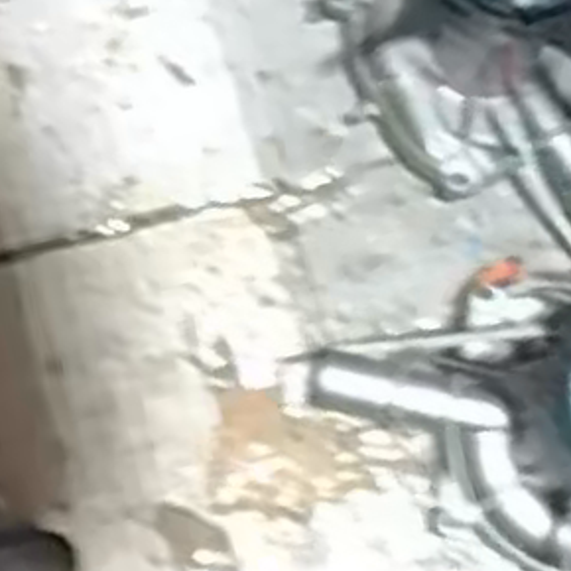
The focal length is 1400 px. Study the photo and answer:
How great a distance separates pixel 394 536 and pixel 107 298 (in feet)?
0.488

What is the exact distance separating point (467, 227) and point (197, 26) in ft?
0.470

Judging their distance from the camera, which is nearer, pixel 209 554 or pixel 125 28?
pixel 209 554

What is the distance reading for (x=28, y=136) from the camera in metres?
0.585

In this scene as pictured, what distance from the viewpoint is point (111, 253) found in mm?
572

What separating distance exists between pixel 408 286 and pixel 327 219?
0.043 meters

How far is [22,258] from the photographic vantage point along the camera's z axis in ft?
1.874

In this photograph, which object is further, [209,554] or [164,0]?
[164,0]

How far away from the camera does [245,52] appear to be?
597 mm

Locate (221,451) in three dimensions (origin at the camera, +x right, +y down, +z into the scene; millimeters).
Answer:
(-25, 66, 555)

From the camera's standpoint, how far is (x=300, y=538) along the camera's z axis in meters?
0.544

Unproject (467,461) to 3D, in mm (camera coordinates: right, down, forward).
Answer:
(68, 66, 528)

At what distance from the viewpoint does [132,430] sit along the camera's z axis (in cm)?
55.2

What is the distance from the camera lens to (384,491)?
21.69 inches

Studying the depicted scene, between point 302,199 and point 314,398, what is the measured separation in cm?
8.7

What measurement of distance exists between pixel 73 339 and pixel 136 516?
7.6 centimetres

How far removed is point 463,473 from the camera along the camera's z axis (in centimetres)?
52.7

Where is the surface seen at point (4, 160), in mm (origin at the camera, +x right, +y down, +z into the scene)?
(-117, -52, 582)

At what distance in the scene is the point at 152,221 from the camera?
22.70 inches

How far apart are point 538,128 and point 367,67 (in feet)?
0.234
